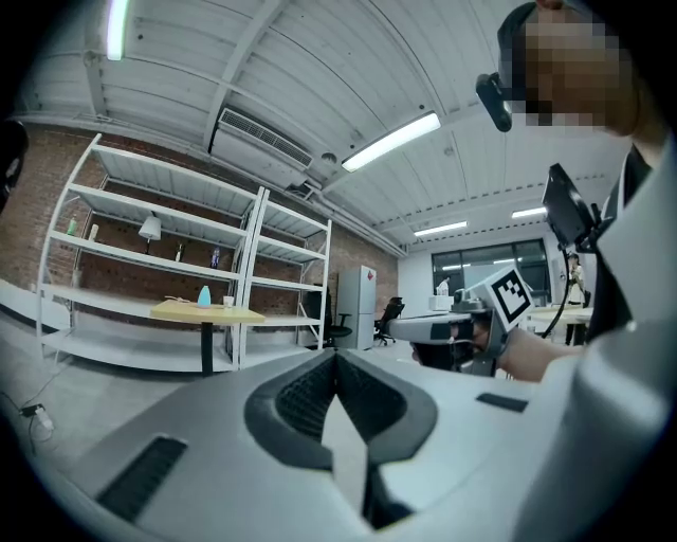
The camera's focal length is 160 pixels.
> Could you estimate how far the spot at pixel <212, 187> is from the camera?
It's 1.27 m away.
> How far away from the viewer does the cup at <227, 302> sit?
I'd estimate 0.95 m.
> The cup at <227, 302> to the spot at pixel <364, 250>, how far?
Around 3.43 m, point to point.
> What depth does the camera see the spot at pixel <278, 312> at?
It's about 2.24 m away.
